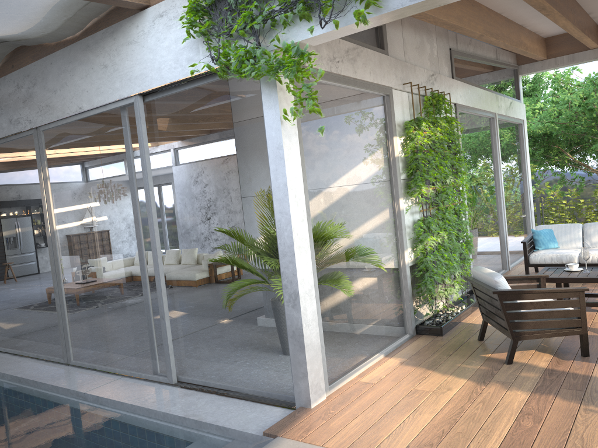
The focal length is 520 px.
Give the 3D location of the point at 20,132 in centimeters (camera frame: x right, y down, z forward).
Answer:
(-324, -107, 604)

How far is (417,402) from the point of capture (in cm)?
385

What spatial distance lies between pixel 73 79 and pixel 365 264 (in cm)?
351

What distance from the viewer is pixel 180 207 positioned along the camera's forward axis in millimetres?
4711

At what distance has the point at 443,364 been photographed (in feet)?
15.0

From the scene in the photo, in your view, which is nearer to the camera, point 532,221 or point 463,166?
point 463,166

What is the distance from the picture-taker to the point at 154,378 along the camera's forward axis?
5047mm

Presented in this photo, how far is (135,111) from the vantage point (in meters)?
4.79

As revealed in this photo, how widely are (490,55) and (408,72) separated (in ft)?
12.3

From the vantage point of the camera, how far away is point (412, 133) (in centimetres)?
545

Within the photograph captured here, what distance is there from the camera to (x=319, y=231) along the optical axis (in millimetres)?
4262

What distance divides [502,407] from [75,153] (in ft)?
15.3

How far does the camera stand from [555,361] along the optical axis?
437 cm

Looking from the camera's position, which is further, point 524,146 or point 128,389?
point 524,146

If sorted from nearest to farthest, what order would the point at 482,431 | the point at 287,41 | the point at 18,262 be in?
1. the point at 482,431
2. the point at 287,41
3. the point at 18,262

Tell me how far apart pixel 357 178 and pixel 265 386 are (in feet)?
6.65

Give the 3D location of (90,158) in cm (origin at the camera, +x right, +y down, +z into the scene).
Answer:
(-214, -67, 530)

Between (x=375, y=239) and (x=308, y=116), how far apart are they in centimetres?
147

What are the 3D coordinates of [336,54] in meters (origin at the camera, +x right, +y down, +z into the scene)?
(0.33, -1.49, 4.54)

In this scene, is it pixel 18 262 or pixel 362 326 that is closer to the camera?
pixel 362 326

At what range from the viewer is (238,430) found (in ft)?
12.4

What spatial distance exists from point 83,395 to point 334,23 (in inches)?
160

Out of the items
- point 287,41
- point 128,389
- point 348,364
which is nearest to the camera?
point 287,41
